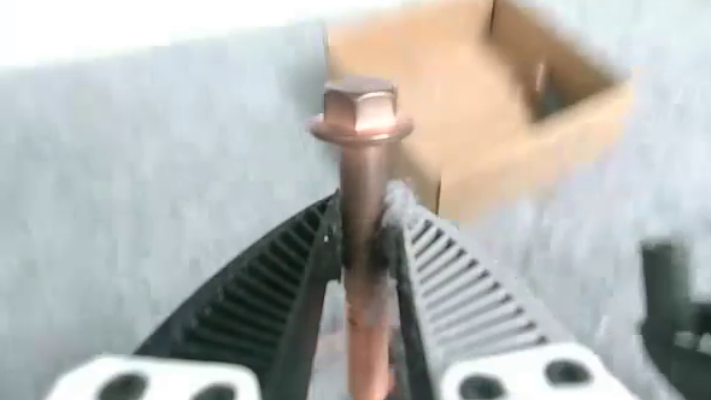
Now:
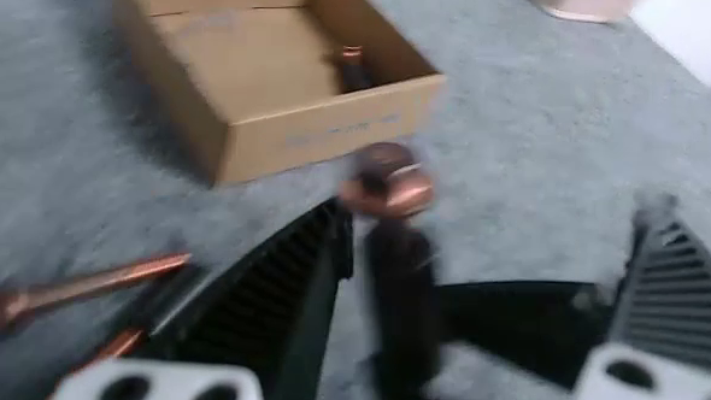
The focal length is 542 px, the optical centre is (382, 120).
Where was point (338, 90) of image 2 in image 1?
[527, 115]
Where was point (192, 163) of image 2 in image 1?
hidden
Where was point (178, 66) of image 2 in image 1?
hidden
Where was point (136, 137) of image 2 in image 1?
hidden
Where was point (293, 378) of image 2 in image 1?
on the gripper
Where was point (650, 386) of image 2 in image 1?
on the gripper
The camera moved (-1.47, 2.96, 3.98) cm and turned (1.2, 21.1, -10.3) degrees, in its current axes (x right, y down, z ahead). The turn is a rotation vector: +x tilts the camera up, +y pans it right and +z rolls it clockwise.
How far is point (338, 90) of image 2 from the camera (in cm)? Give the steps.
Same point in image 1: (527, 115)
Lens distortion: small
With the camera's turn undone = (527, 115) rotated by (-1.2, -21.1, 10.3) degrees = (323, 134)
Disparity in y = 134 − 90 = 44 px
Pixels from centre = 134 − 120 = 14 px
Depth = (focal length × move down − pixels from centre × move ahead) / disparity = (542 × 2.96 − 14 × 3.98) / 44 = (1604.32 − 55.72) / 44 = 1548.6 / 44 = 35.2 cm
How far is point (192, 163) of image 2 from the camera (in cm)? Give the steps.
Same point in image 1: hidden, so can't triangulate
Estimated depth ≈ 27.5 cm
